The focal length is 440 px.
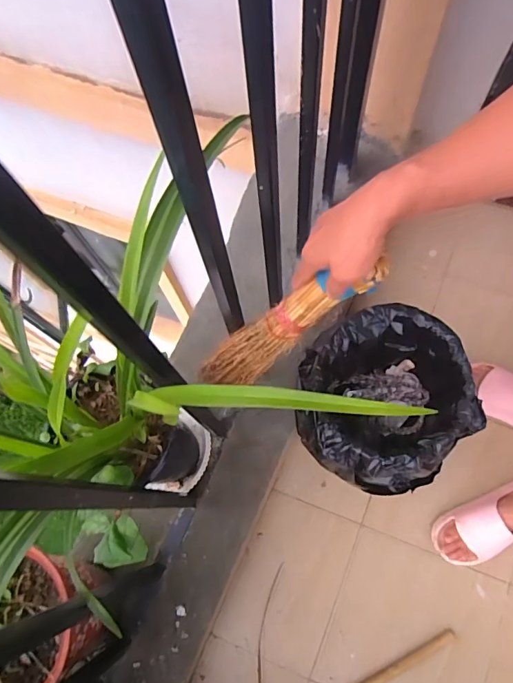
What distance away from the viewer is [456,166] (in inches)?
13.20

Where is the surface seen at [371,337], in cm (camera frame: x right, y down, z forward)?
(19.2, -0.1, 73.0)

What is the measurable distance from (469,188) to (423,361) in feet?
1.593

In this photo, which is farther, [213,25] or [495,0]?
[213,25]

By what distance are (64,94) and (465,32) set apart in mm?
1032

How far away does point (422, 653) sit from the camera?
733mm

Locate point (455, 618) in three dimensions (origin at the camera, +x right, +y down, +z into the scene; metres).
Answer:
(0.377, 0.527, 0.753)

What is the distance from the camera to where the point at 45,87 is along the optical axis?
1.340 meters

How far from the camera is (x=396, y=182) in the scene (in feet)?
1.153

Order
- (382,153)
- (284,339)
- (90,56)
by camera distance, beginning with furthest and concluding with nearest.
(90,56), (382,153), (284,339)

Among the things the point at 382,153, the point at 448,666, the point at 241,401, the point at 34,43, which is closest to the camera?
the point at 241,401

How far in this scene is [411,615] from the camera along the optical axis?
763 mm

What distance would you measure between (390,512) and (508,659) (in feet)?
1.091

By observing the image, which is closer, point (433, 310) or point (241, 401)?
point (241, 401)

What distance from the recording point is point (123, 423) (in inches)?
15.58

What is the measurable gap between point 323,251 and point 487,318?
795 millimetres

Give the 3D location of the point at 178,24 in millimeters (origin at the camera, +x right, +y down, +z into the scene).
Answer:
(-155, -633, 1002)

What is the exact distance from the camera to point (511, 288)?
40.06 inches

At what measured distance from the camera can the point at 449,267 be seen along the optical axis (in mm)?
1049

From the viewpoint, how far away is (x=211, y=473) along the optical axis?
2.519 feet

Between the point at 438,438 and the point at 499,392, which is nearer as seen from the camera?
the point at 438,438

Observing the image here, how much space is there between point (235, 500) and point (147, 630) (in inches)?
10.04

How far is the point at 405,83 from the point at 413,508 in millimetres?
794
